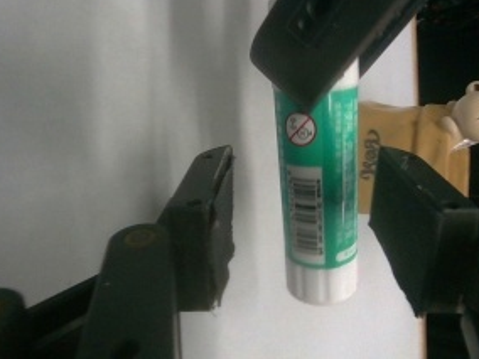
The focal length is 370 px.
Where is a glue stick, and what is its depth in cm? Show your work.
Position in the image: (316, 132)
Edges: (280, 183), (356, 183)
Span in pixels = 356 - 280 = 76 px
Real span ≈ 2.3 cm
Distance from the camera = focal length · real span / span in pixels = 370 · 2.3 / 76 = 11.2 cm
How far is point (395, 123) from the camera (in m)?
0.230
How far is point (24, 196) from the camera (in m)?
0.106
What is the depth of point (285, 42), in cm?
9.1
